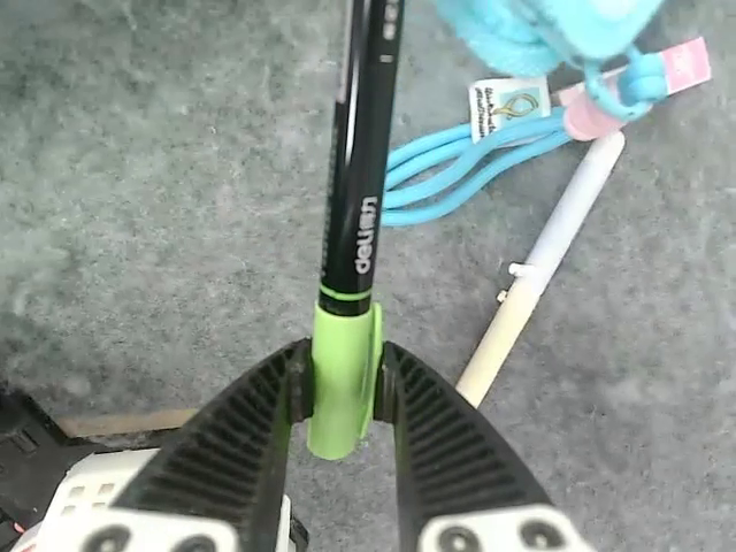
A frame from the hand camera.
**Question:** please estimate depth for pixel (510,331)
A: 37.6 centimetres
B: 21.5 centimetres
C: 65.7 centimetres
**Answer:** B

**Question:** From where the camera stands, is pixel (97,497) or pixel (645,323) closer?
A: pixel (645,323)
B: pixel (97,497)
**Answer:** B

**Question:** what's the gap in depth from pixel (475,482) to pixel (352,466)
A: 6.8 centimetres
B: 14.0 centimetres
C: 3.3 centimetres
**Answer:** B

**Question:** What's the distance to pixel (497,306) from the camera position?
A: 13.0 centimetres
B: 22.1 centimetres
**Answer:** B

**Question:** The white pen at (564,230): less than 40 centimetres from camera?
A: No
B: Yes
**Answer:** B

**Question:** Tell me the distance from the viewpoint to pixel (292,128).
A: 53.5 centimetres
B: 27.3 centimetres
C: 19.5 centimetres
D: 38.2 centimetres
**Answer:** C

